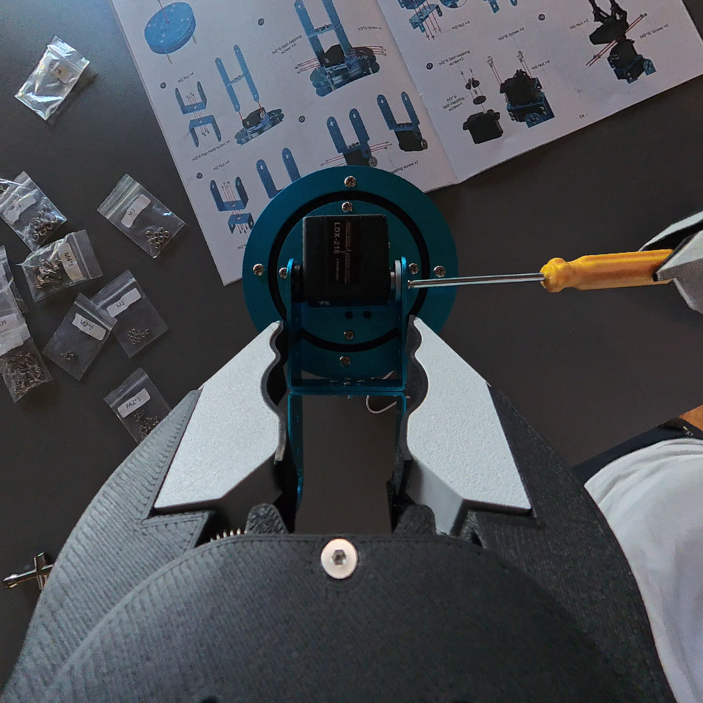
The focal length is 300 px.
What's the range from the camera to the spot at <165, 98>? about 25.1 cm
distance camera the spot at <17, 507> about 25.1 cm
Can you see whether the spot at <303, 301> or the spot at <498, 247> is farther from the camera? the spot at <498, 247>
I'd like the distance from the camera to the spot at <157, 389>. about 24.8 cm
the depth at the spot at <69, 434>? about 25.0 cm
